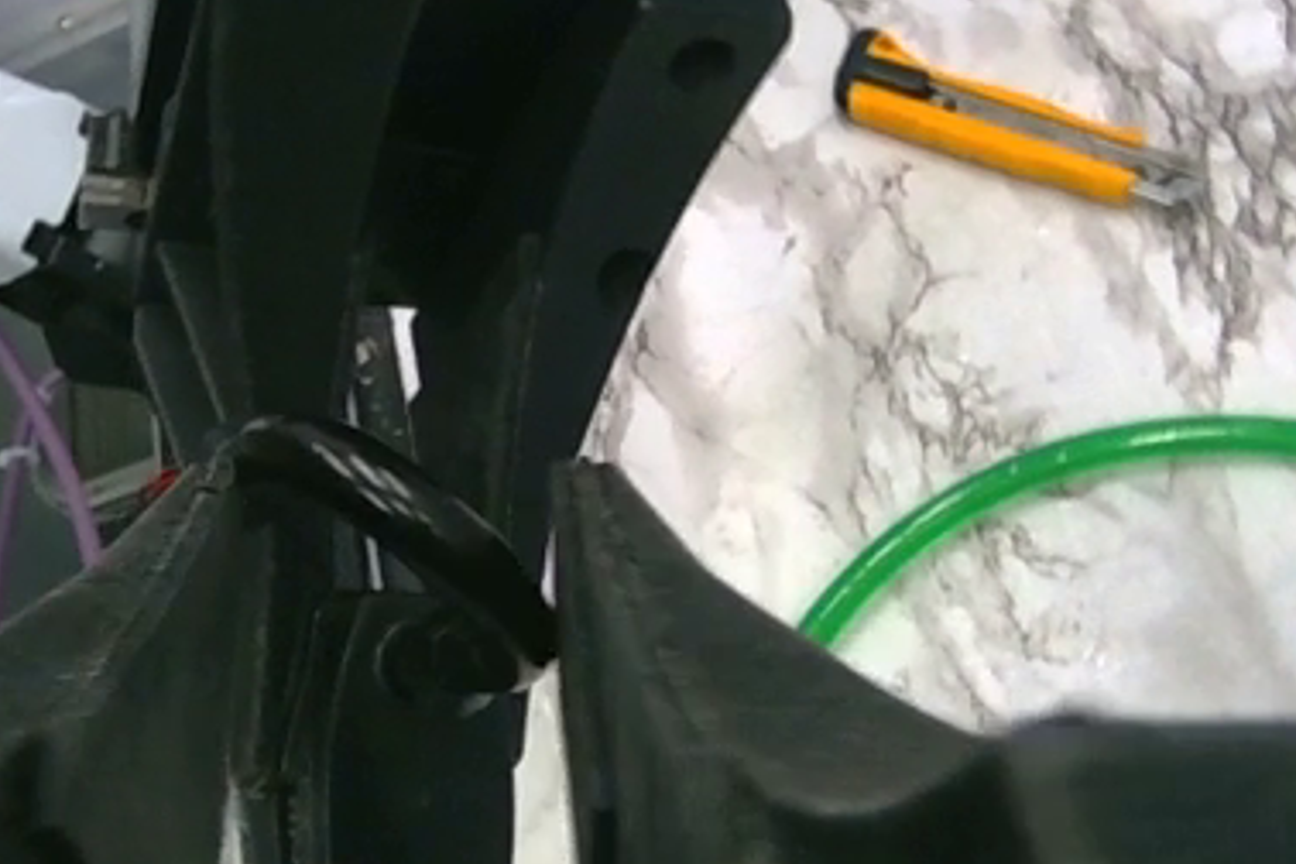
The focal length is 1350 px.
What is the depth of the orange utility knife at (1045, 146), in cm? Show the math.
Actual size ≈ 13.7 cm
Endpoints: (840, 65), (1184, 202)
Size in pixels = √((1184 - 840)² + (202 - 65)²) = 370 px
Distance = focal length · actual size / size in pixels = 1350 · 13.7 / 370 = 50.0 cm
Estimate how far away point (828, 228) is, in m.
0.53
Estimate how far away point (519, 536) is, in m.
0.19
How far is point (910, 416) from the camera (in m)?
0.48
